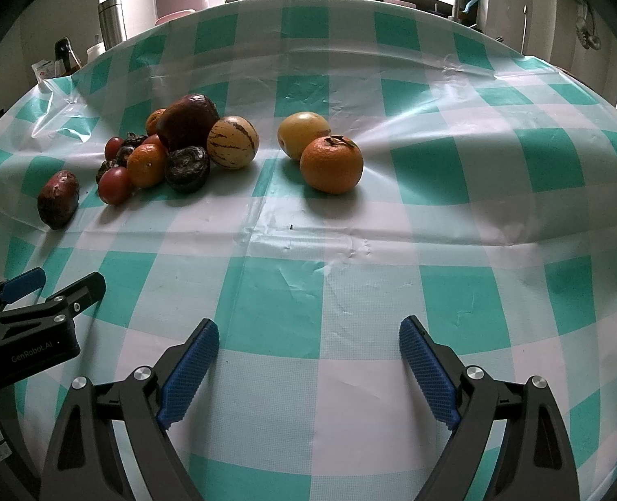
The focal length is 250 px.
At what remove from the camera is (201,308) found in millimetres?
127

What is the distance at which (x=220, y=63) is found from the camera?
0.731 ft

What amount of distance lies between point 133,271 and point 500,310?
0.792 feet

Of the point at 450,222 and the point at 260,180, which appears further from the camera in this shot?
the point at 260,180

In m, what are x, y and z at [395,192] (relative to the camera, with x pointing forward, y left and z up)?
(0.182, -0.067, 0.045)

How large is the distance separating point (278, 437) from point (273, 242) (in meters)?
0.110

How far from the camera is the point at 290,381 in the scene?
0.104 meters

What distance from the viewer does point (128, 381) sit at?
0.192 ft

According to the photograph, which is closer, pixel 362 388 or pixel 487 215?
pixel 362 388

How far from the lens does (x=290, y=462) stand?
8.0cm

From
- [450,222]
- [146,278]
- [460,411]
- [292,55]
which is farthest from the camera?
[292,55]

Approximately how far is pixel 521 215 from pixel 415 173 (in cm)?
9.6

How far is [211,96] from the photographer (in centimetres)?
23.3

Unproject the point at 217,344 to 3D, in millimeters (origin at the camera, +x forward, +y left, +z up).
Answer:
(112, 45, -47)

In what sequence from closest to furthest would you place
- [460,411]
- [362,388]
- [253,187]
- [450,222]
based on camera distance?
[460,411], [362,388], [450,222], [253,187]

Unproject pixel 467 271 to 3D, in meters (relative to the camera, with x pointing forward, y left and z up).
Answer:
(0.137, -0.102, -0.013)

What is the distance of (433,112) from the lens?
194 millimetres

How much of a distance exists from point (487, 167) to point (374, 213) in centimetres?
10.4

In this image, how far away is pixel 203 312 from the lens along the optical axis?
12.5 centimetres

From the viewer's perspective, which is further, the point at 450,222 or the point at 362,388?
the point at 450,222

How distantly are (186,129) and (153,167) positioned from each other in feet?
0.143

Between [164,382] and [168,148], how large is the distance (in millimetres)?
204

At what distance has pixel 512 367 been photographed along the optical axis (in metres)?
0.096
